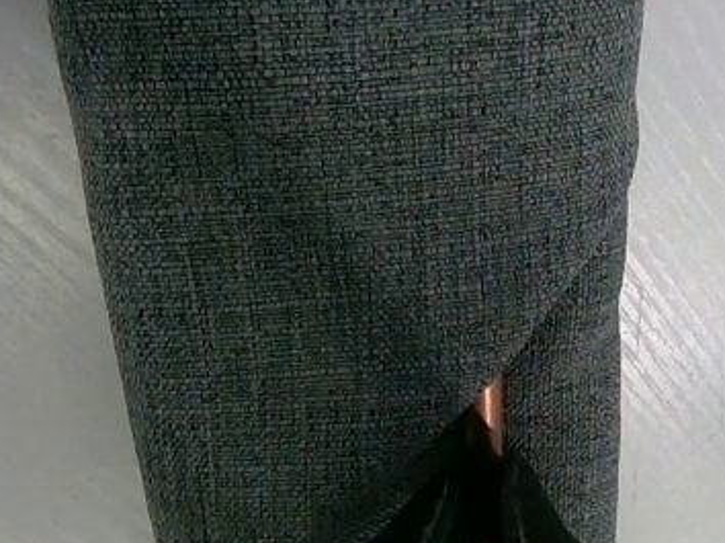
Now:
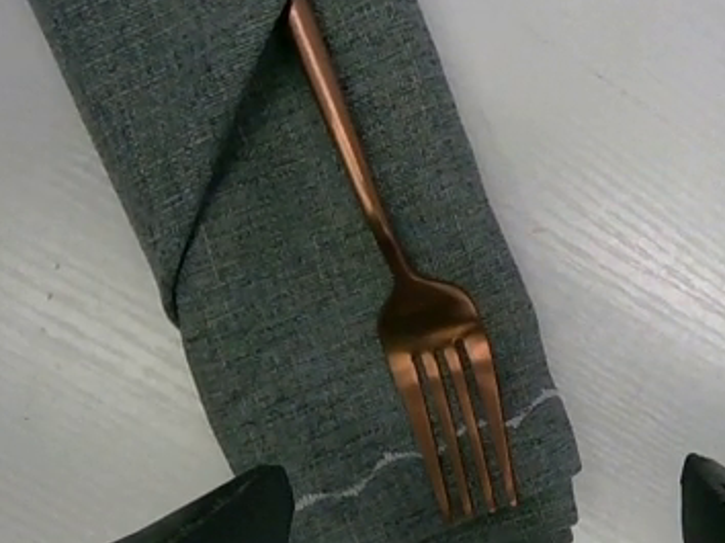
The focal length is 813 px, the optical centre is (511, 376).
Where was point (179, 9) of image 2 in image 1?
[334, 354]
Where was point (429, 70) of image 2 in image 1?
[608, 469]
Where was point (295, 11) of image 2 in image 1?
[489, 388]
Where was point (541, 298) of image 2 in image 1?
out of view
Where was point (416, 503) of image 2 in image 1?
out of view
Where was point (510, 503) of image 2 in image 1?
out of view
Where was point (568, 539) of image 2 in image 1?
out of view
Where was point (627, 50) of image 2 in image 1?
out of view
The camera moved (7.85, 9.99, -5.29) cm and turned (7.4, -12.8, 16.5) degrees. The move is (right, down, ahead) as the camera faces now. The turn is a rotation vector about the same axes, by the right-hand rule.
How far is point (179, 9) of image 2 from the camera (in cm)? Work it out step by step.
In image 1: (334, 354)
Lens distortion: small
Without the rotation = (334, 354) rotated by (-7.4, 12.8, -16.5) degrees = (532, 482)
Shift in y = 482 - 9 = 473 px
Pixels from centre = 482 - 376 = 106 px
Depth = (focal length * move down - pixels from centre * move ahead) / shift = (813 * 9.99 - 106 * (-5.29)) / 473 = (8121.87 - (-560.74)) / 473 = 8682.61 / 473 = 18.4 cm
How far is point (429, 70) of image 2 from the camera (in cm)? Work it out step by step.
In image 1: (608, 469)
Lens distortion: small
Without the rotation = (608, 469) rotated by (-7.4, 12.8, -16.5) degrees = (843, 523)
Shift in y = 523 - 70 = 453 px
Pixels from centre = 523 - 376 = 147 px
Depth = (focal length * move down - pixels from centre * move ahead) / shift = (813 * 9.99 - 147 * (-5.29)) / 453 = (8121.87 - (-777.63)) / 453 = 8899.5 / 453 = 19.6 cm
